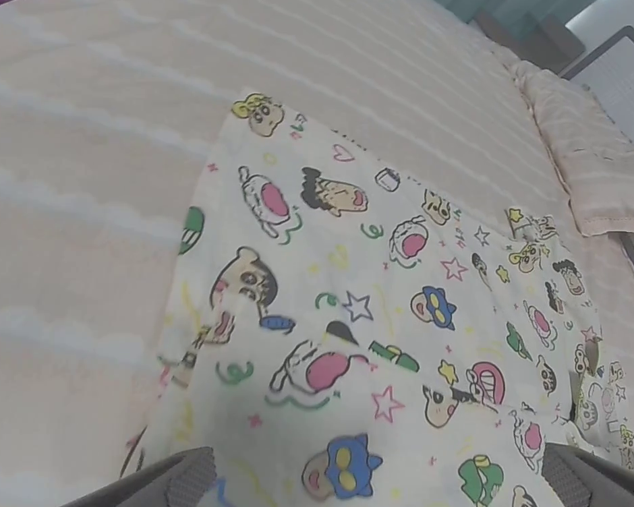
1. So how far away from us is the point at column 489, row 377 in this picture in cm? No need to be exact. Leave out the unit.
28
2. Would you say the point at column 253, row 261 sits under 10 cm away from the camera? (Y/N)
N
3. how far is the point at column 614, row 260 from the point at column 253, row 261 in real life
I need it in cm. No need to be exact. Leave out the unit.
89
4. How far is the point at column 342, row 395 away from the point at column 439, row 207 in cm? No need to be exact. Leave out the unit.
24
5. Say which is nearer to the lens: the point at column 439, row 207 or the point at column 510, row 448.
point at column 510, row 448
